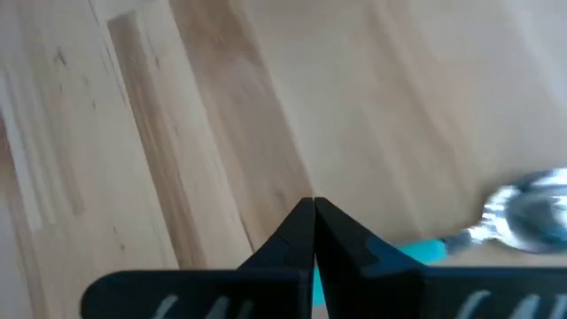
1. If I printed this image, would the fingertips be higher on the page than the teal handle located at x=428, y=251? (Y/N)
Y.
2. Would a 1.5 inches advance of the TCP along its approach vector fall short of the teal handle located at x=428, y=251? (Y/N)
N.
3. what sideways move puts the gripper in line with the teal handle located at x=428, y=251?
2.3 inches right.
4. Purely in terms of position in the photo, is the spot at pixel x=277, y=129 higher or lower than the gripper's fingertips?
Higher.
